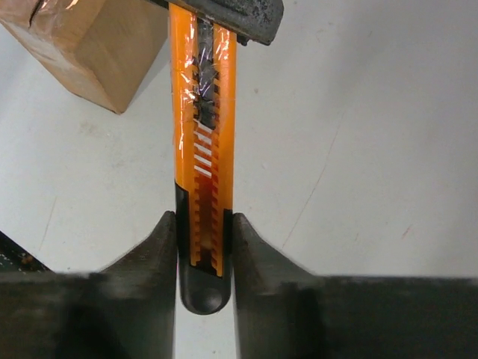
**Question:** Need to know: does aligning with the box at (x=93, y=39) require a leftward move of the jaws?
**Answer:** Yep.

